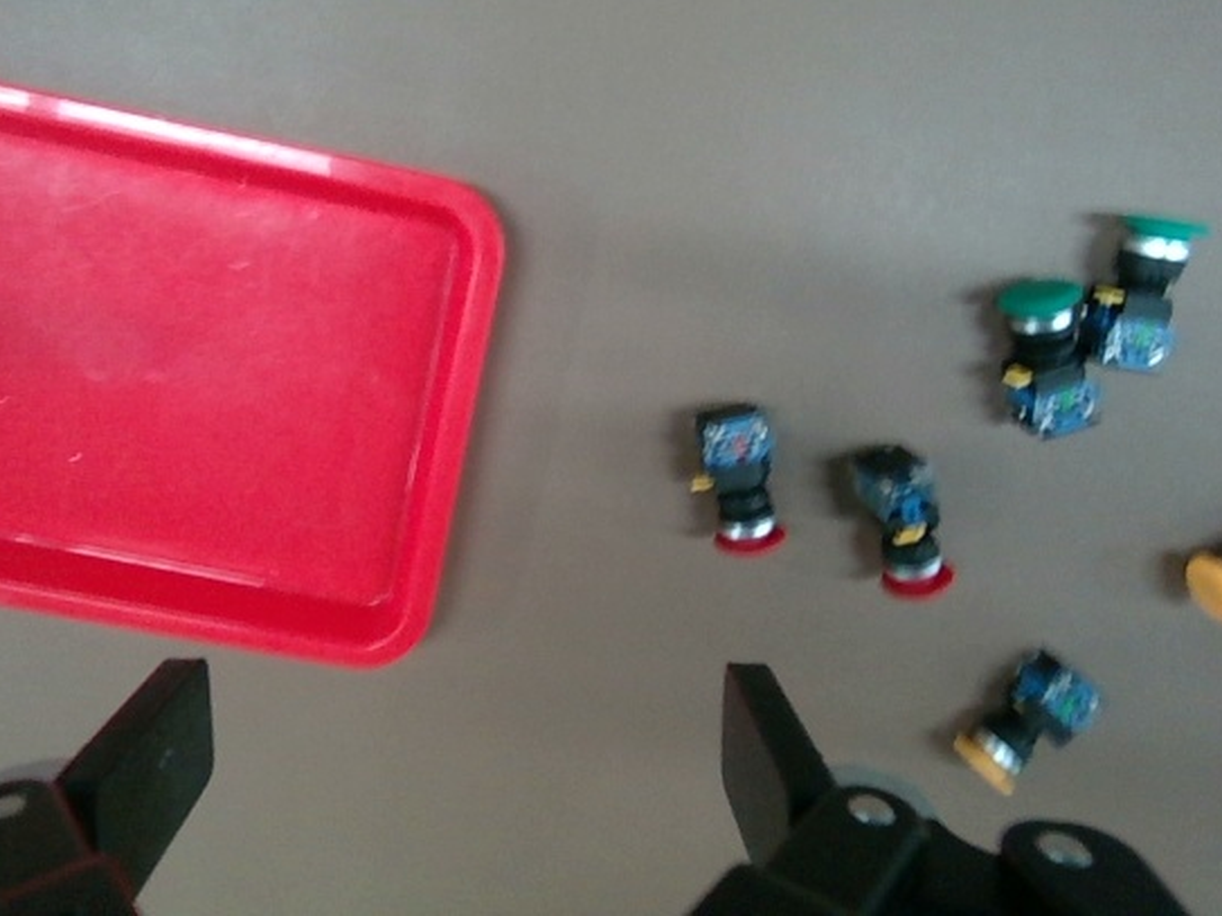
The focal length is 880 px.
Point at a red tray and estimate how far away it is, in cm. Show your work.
Location: (448, 401)
Opposite edges: (62, 613), (164, 119)
Span in pixels = √((164 − 62)² + (613 − 119)²) = 504 px
True span ≈ 26.3 cm
Distance = focal length × true span ÷ span in pixels = 880 × 26.3 ÷ 504 = 45.9 cm
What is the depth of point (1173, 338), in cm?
44.6
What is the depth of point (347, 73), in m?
0.429
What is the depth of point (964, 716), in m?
0.530
